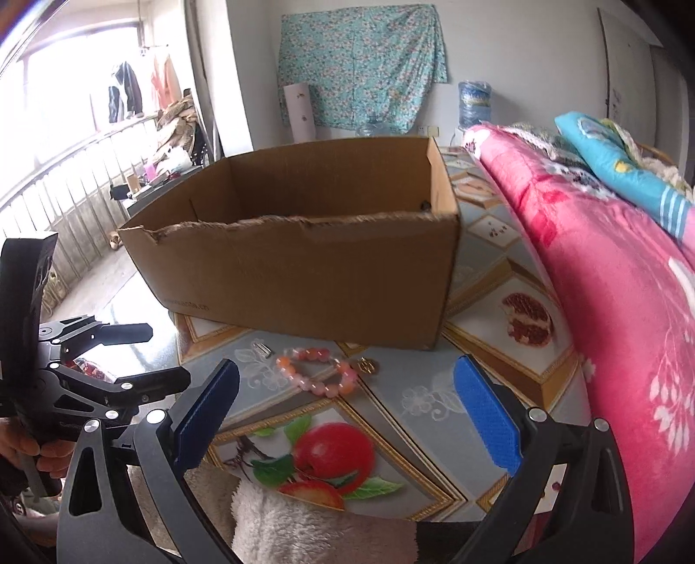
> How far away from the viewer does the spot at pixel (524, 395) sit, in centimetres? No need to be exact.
about 15 cm
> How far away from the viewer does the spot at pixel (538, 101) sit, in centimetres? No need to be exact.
about 127 cm
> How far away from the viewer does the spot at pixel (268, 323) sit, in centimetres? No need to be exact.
about 22 cm
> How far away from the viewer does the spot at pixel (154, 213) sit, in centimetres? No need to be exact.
about 24 cm
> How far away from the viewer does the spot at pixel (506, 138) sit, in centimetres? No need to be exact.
about 56 cm
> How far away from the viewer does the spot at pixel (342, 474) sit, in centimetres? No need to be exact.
about 13 cm
